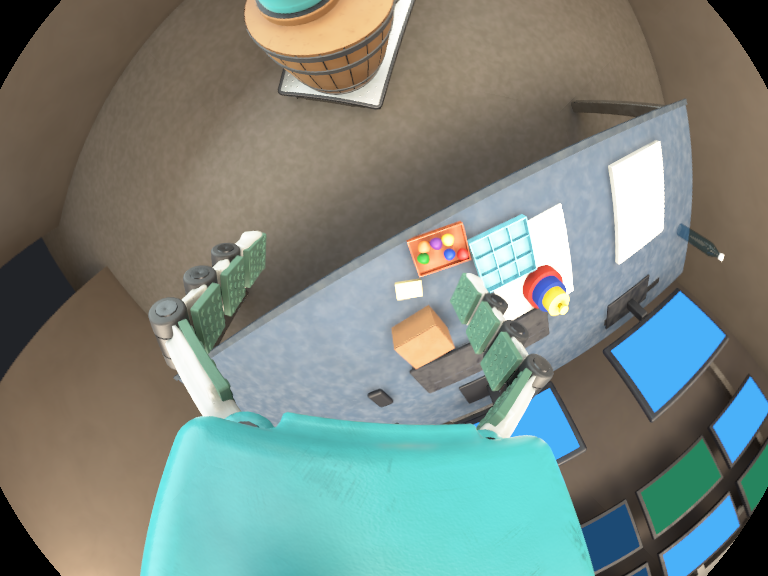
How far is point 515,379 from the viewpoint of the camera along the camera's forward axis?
0.091m

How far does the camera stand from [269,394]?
3.225 feet

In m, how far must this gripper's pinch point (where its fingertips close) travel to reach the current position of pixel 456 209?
0.537

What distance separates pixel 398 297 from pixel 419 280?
0.077 meters

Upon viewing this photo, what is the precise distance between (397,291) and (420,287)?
0.065 m

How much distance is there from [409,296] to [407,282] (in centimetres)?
4.6

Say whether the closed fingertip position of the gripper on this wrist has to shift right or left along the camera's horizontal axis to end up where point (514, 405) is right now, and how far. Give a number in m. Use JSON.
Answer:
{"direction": "right", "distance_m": 0.054}

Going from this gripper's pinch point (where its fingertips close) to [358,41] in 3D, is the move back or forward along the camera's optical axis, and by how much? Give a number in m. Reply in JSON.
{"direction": "forward", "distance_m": 0.243}

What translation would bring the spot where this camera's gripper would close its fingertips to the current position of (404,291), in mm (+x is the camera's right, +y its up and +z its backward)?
(68, -21, -575)

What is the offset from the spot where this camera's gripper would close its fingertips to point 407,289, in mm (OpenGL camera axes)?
(76, -15, -572)

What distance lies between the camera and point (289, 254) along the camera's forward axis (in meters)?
1.448

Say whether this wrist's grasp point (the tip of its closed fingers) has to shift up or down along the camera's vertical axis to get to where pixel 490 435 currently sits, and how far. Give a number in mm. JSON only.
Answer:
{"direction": "down", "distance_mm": 52}

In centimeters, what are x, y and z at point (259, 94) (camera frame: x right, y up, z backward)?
(-62.5, 97.2, -95.0)

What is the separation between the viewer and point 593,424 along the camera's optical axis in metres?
1.472

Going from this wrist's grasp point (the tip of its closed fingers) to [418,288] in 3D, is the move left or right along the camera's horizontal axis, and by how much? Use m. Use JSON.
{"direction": "right", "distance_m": 0.107}

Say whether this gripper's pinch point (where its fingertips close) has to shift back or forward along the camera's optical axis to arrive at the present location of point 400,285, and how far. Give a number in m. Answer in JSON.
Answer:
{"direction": "forward", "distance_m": 0.563}

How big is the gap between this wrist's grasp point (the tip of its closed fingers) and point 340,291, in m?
0.589

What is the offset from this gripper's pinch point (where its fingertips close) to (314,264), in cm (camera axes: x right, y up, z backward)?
(-39.8, 12.7, -134.6)

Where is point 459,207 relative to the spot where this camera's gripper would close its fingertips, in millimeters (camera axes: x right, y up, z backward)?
(200, 190, -463)

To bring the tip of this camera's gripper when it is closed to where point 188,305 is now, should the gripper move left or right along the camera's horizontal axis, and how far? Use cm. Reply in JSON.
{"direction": "left", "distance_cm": 5.9}
